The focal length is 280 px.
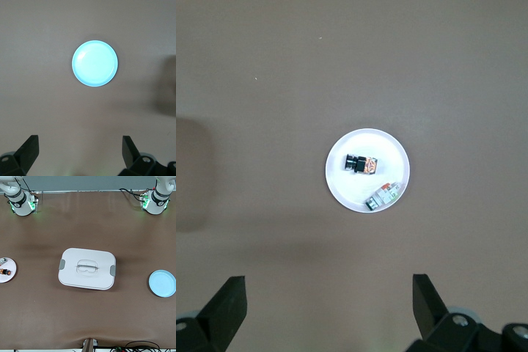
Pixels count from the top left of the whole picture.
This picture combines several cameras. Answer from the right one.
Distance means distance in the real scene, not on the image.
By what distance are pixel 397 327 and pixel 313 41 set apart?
2.226 feet

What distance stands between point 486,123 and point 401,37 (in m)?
0.27

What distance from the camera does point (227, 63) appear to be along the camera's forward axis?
61.7cm

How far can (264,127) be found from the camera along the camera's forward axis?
0.63m

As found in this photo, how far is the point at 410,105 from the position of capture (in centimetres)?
63.2

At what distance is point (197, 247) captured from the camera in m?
0.64

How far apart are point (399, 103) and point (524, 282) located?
50.7cm

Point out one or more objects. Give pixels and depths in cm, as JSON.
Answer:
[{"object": "white plate", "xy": [357, 193], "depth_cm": 63.8}]

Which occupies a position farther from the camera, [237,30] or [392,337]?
[392,337]

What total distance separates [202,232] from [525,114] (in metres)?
0.78

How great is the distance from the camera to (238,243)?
640 mm

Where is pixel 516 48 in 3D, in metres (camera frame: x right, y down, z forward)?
(0.364, -0.283, 0.631)

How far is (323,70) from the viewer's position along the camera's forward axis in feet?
2.04

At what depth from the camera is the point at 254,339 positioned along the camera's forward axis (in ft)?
2.14

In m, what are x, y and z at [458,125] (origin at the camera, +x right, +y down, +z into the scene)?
(0.239, -0.114, 0.637)

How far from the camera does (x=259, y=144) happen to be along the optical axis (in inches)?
24.76
